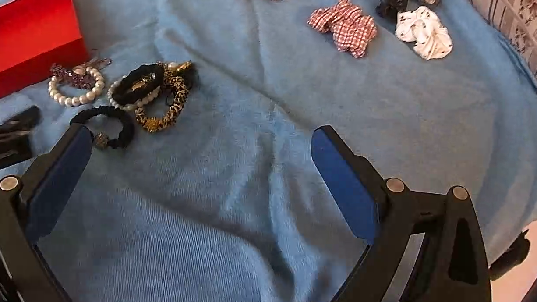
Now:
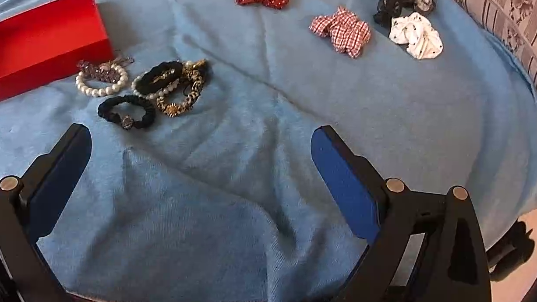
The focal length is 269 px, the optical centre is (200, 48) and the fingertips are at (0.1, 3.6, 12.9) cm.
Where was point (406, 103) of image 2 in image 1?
[415, 110]
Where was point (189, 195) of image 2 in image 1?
[172, 231]
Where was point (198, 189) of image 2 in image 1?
[183, 224]
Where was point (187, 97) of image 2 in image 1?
[169, 110]
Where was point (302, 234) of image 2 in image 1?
[300, 277]
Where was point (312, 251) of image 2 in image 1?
[312, 296]
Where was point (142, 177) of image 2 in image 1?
[119, 209]
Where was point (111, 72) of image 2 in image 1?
[86, 76]
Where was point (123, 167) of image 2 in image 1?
[98, 196]
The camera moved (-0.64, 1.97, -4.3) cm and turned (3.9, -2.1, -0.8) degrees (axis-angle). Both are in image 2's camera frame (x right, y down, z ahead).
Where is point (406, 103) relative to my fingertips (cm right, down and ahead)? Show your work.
Same point in image 1: (415, 110)
Lens distortion: too large to triangulate
Depth by eye ≈ 22.9 cm
Right of the camera ≈ 22.7 cm
Down from the camera ≈ 6.1 cm
Offset = (right, down, depth) − fingertips = (22.7, 6.1, 22.9) − (0.1, 3.6, 12.9) = (22.6, 2.5, 10.0) cm
Between the fingers? no
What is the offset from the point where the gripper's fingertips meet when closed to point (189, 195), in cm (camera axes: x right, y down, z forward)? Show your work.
Same point in image 1: (172, 231)
Lens distortion: too large to triangulate
Depth by eye ≈ 18.7 cm
Right of the camera ≈ -0.9 cm
Down from the camera ≈ 11.4 cm
Offset = (right, down, depth) − fingertips = (-0.9, 11.4, 18.7) − (0.1, 3.6, 12.9) = (-1.0, 7.8, 5.8) cm
Between the fingers? no
